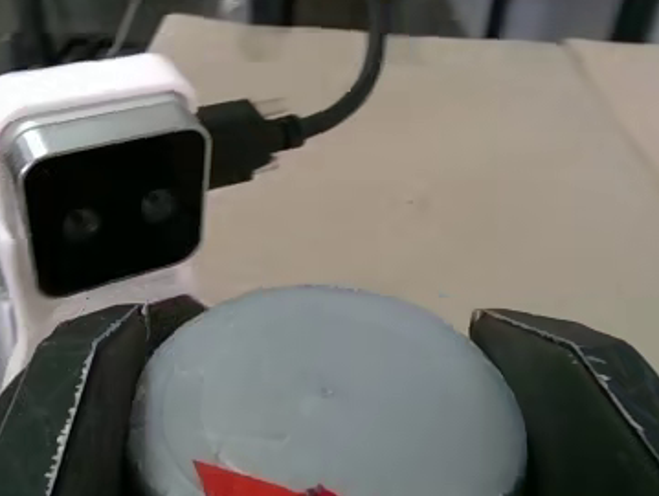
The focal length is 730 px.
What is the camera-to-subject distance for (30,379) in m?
0.071

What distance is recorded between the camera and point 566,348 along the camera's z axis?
3.17 inches

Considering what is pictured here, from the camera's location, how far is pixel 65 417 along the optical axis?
0.065 metres

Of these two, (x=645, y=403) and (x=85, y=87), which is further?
(x=85, y=87)

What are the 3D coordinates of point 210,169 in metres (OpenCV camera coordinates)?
(-0.029, -0.019, 0.174)

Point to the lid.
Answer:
(327, 443)

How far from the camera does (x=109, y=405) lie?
74 millimetres

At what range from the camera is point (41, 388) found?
6.9 centimetres

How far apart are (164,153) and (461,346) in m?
0.084

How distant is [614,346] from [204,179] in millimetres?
102

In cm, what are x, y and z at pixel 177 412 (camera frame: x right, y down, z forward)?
(-1.7, 1.8, 7.9)

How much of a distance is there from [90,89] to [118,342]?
8.5 centimetres

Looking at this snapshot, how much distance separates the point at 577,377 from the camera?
0.253 feet

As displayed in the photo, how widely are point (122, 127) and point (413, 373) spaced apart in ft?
0.290

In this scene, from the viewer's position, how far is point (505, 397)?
0.085 m

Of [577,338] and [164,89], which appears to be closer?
[577,338]

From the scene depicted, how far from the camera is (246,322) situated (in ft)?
0.306
